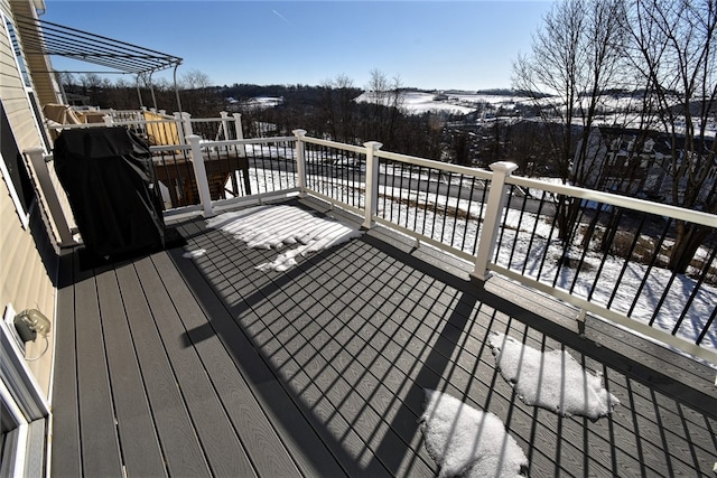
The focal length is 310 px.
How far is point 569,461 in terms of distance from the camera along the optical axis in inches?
53.6

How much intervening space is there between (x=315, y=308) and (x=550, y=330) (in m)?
1.69

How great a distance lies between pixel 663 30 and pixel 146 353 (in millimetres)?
10278

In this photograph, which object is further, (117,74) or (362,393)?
(117,74)

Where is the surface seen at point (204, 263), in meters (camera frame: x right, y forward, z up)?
(-1.46, 2.92, -0.23)

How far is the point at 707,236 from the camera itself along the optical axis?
8180mm

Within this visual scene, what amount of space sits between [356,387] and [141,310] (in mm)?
1735

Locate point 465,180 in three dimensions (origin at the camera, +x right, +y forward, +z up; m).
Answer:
(8.20, 23.55, 4.47)

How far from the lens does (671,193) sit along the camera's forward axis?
25.6 ft

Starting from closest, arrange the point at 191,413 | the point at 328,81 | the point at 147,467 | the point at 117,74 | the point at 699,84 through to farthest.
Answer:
1. the point at 147,467
2. the point at 191,413
3. the point at 699,84
4. the point at 117,74
5. the point at 328,81

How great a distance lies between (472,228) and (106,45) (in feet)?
31.6

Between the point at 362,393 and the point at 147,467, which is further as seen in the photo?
the point at 362,393

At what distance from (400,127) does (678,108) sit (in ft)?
73.8

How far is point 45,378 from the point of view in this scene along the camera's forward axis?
1.61 m

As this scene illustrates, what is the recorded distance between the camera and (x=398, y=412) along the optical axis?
1565mm

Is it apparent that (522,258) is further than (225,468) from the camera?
Yes

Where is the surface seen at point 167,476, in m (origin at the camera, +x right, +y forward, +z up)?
(-0.80, 1.28, -0.99)

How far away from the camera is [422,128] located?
98.1 ft

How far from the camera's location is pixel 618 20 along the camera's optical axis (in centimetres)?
699

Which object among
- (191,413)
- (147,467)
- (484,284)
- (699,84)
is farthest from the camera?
(699,84)

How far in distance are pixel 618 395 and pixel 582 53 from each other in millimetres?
9445

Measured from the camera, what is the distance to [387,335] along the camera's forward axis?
2086 millimetres

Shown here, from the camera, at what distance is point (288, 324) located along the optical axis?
7.14ft
